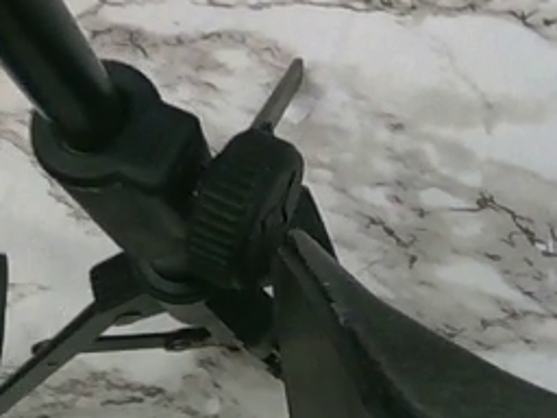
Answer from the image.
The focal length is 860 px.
[request] quick q: the spot at x=22, y=382 farther from cam than the spot at x=192, y=166? Yes or no?
[reply] Yes
[request] quick q: the spot at x=135, y=281 farther from cam than the spot at x=551, y=70? Yes or no?
[reply] No
[request] quick q: the spot at x=255, y=303 farther from cam than the spot at x=144, y=227? Yes or no?
[reply] Yes
[request] How far is the spot at x=105, y=395 from me, looking through this camera in cm?
[reply] 26 cm
